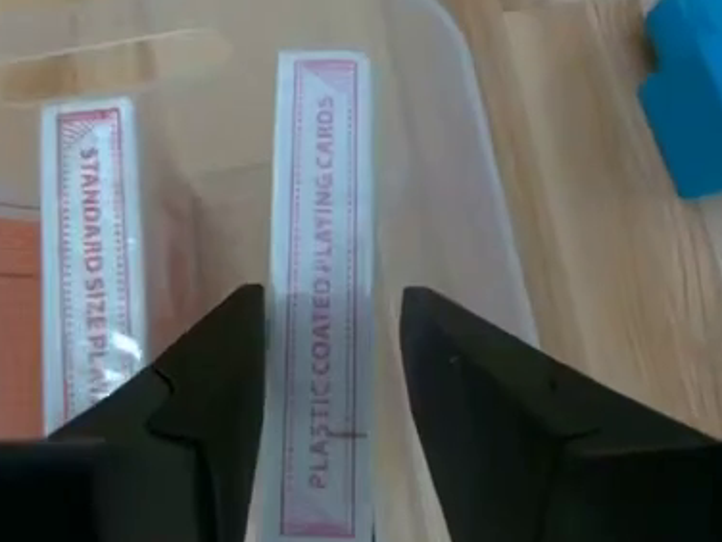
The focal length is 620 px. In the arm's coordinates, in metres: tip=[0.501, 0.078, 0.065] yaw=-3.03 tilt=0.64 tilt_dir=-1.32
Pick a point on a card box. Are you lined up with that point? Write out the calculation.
Card box: at (321, 245)
Where the gripper would land if lowered straight down: (339, 318)
Gap right in the picture ≈ -0.003 m
Gap up in the picture ≈ 0.013 m
Picture right, in the arm's axes = (cos(yaw), sin(yaw)) = (cos(-3.03), sin(-3.03)) = (-0.994, -0.111)
Picture up, in the arm's axes = (-sin(yaw), cos(yaw)) = (0.111, -0.994)
Move = gap right × picture right + gap up × picture up = -0.003 × (-0.994, -0.111) + 0.013 × (0.111, -0.994) = (0.004, -0.013) m
New position = tip + move = (0.501, 0.078) + (0.004, -0.013) = (0.505, 0.065) m
Distance to move = √(0.004² + (-0.013)²) = 0.014 m
Lined up (within 0.02 m)? 0.014 < 0.02, so yes
